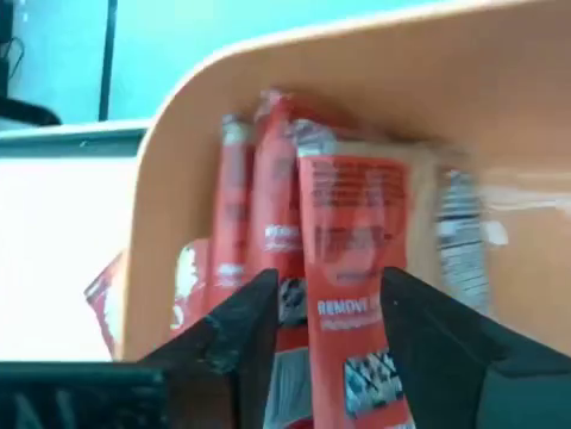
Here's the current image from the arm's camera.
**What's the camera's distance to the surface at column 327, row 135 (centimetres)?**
13 centimetres

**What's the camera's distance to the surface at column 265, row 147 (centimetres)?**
13 centimetres

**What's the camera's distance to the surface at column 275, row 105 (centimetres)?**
13 centimetres

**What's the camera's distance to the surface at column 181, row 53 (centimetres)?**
150 centimetres

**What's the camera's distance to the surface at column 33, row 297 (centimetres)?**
40 centimetres

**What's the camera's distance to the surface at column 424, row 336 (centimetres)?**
8 centimetres

